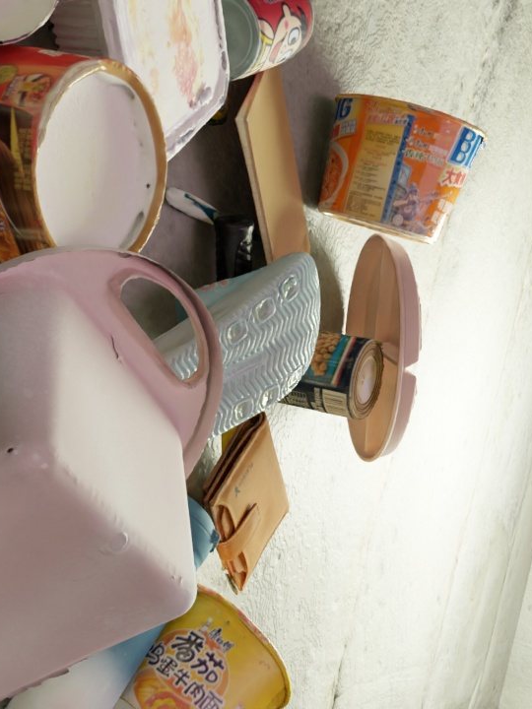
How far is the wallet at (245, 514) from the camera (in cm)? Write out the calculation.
Edge pixels: (264, 414), (238, 592)
True size ≈ 15.5 cm
Size in pixels = sqrt((264 - 238)^2 + (592 - 414)^2) = 180 px
Focal length ≈ 900 px
Distance = focal length * true size / size in pixels = 900 * 15.5 / 180 = 77.5 cm
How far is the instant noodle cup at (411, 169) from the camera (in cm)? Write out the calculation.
Edge pixels: (335, 100), (485, 144)
True size ≈ 15.2 cm
Size in pixels = sqrt((485 - 335)^2 + (144 - 100)^2) = 156 px
Distance = focal length * true size / size in pixels = 900 * 15.2 / 156 = 87.7 cm
